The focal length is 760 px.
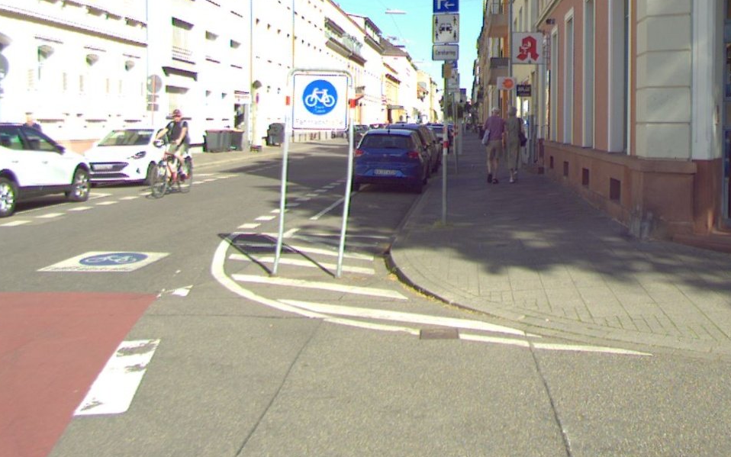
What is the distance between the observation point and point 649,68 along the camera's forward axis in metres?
8.26

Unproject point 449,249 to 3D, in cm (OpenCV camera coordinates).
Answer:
(99, 24, 879)

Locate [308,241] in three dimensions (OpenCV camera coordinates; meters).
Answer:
(-0.72, 0.15, 10.54)

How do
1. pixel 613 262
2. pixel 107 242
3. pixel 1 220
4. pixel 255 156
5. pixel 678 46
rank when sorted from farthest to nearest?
pixel 255 156, pixel 1 220, pixel 107 242, pixel 678 46, pixel 613 262

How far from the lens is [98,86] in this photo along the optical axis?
27.6 m

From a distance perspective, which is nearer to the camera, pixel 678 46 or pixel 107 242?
pixel 678 46

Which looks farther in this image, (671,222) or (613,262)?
(671,222)

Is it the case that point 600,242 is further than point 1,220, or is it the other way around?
point 1,220

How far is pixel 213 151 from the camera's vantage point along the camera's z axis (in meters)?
36.4

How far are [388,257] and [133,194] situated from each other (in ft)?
31.0

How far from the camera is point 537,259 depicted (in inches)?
306

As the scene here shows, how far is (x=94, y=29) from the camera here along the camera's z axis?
2681cm

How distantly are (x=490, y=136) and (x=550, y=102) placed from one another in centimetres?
246

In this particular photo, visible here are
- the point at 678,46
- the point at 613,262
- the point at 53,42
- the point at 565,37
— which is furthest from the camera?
the point at 53,42

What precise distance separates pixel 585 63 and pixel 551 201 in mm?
2709

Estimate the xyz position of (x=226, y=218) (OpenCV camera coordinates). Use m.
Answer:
(-2.19, -0.19, 12.88)

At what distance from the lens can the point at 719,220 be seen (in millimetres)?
8384

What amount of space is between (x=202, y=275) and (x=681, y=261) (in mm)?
4861

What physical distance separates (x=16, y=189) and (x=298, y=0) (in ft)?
148

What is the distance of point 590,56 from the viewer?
43.8 feet

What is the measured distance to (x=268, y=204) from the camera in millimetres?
14865

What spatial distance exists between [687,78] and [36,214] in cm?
1088

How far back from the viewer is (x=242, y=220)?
12.8m
